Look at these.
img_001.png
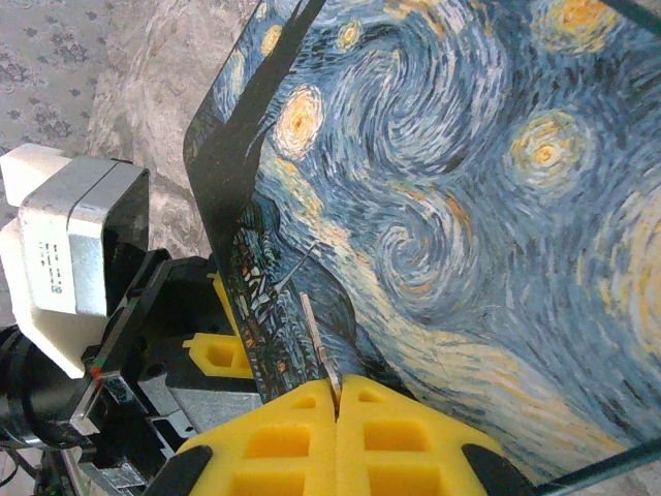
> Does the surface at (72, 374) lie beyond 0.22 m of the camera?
No.
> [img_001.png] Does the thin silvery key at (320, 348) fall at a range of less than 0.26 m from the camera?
Yes.
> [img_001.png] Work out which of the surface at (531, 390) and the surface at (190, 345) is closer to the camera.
The surface at (531, 390).
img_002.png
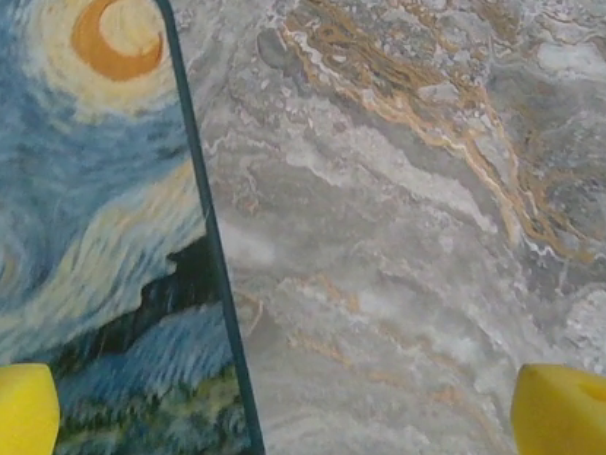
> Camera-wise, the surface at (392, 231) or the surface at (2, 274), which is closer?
The surface at (2, 274).
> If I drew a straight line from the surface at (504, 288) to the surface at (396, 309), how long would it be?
0.044 m.
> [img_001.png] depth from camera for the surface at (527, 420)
0.073 m.
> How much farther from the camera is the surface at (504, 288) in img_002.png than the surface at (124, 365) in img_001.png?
0.094 m.
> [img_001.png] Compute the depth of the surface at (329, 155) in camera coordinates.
0.113 m.
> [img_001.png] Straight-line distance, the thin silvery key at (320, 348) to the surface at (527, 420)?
0.050 m.
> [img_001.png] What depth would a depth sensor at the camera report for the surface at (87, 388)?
0.130 m.
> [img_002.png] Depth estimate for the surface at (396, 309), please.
0.215 m.
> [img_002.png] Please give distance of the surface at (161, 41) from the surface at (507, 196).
0.154 m.
